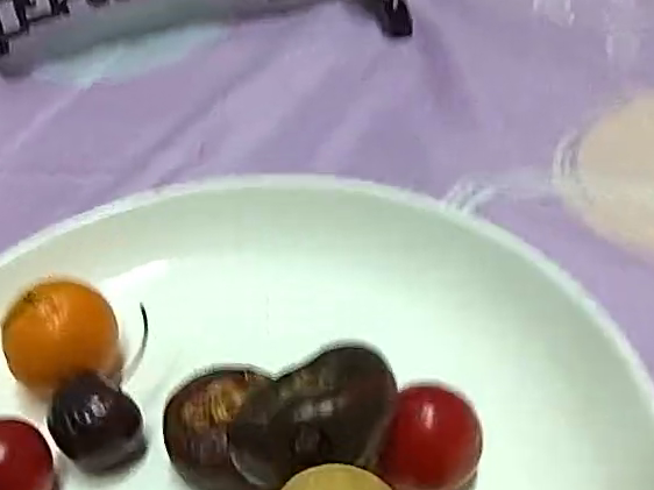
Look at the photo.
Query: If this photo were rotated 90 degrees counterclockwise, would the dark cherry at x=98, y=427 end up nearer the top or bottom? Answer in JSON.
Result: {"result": "bottom"}
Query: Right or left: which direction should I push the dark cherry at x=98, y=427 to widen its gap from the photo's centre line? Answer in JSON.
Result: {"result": "left"}
